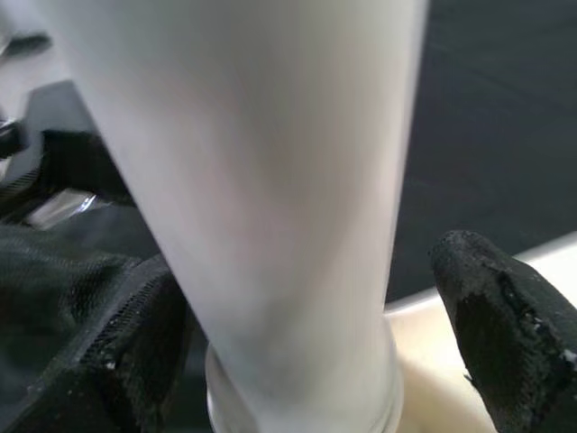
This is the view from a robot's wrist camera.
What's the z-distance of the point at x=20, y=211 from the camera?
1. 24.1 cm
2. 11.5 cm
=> 2.
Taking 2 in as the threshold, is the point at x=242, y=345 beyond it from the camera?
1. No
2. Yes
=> 2.
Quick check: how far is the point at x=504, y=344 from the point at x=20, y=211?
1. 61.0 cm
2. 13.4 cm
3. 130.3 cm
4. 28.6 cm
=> 2.
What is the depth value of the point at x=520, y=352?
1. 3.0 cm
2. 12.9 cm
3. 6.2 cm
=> 3.
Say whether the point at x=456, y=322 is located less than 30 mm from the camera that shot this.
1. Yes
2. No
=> 2.
